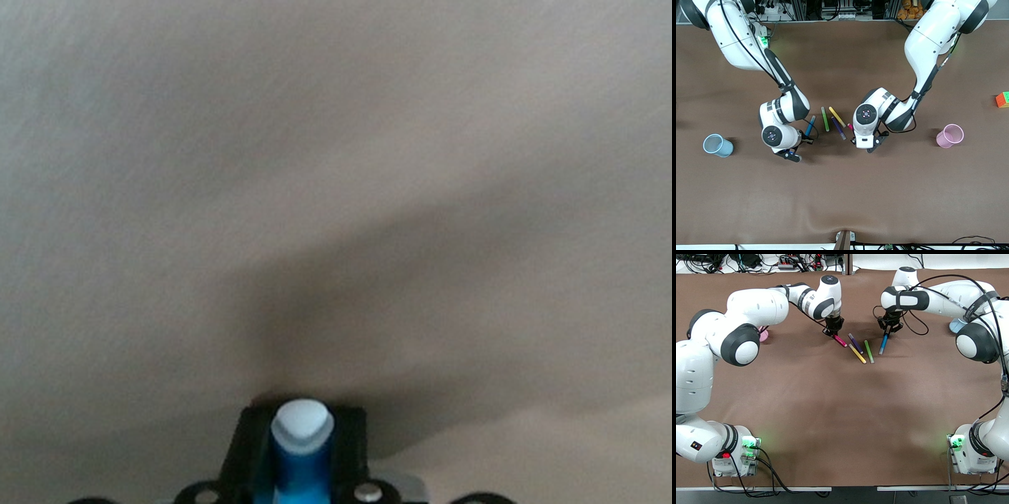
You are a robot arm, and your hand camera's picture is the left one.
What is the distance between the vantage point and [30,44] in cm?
12.4

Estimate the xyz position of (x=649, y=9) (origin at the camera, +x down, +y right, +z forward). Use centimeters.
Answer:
(-4.6, 5.9, 11.7)

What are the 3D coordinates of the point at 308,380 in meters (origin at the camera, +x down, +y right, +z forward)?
(0.031, -0.007, 0.160)

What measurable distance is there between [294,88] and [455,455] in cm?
10.3

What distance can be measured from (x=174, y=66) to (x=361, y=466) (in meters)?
0.089

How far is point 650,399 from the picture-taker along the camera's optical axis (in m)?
0.160

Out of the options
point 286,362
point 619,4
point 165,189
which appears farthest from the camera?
point 286,362

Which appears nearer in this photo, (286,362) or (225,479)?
(225,479)

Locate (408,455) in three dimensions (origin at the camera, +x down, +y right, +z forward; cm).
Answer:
(5.3, 1.9, 17.1)

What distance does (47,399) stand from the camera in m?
0.166

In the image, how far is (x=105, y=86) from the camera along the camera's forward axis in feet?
0.418

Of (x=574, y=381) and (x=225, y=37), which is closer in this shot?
(x=225, y=37)

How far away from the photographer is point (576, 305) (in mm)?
148

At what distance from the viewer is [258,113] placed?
0.129m

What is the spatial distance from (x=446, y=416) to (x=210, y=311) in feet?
0.212

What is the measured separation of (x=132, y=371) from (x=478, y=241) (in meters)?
0.089

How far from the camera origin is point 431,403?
16.2cm

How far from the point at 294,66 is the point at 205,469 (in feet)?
0.362

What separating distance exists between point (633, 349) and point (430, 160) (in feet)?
0.227

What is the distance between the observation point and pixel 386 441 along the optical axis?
169 millimetres

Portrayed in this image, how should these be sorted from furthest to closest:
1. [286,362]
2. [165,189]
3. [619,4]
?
[286,362] > [165,189] > [619,4]

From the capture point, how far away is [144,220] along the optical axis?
0.141 m

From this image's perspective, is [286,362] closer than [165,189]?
No
